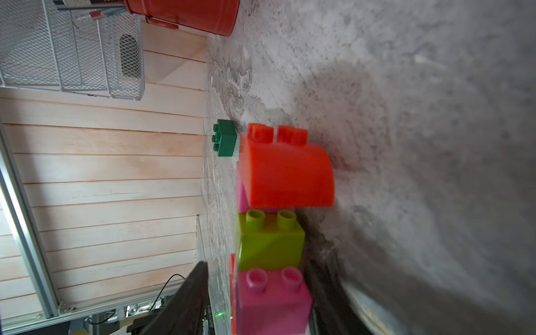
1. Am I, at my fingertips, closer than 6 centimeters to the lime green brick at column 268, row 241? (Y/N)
Y
